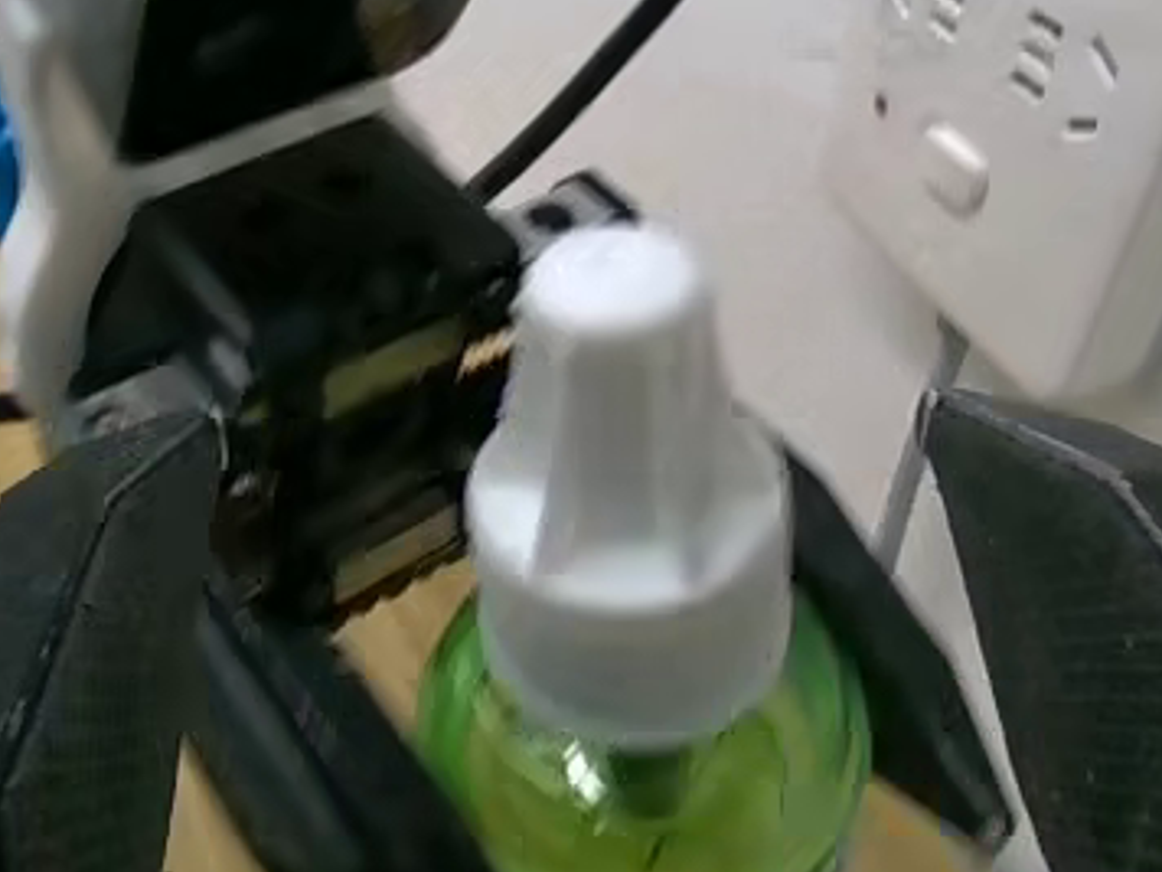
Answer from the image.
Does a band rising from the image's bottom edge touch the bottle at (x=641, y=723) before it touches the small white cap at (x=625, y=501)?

Yes.

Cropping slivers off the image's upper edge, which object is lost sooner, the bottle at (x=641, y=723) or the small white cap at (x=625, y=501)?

The small white cap.

